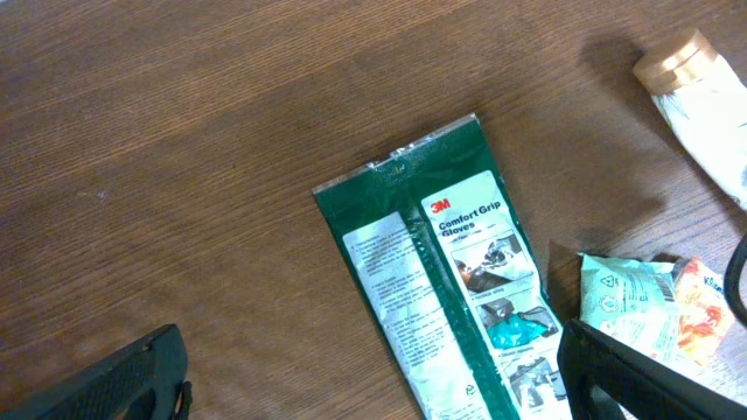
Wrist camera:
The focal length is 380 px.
From the camera, how far is the green packet at [418, 214]? I need it in mm. Leave out the unit. -> 302
Tell me the sideways offset of the green packet at [418, 214] relative to the end effector. I need it in mm. Leave out the unit. Count right as positive. -> 35
